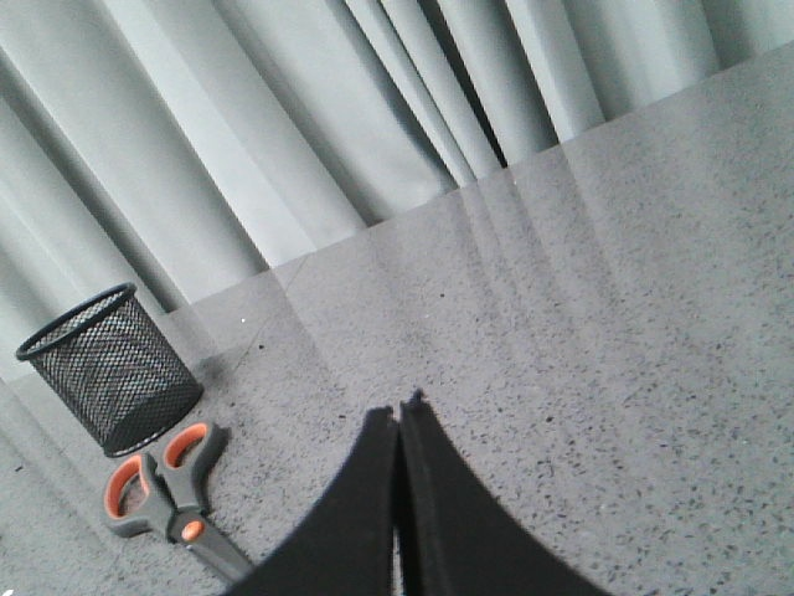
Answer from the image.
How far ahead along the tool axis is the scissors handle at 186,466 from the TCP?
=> Approximately 196 mm.
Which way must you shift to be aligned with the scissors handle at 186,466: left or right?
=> Left, that's it.
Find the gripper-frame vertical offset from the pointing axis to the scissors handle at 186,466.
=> You'd move 150 mm down.
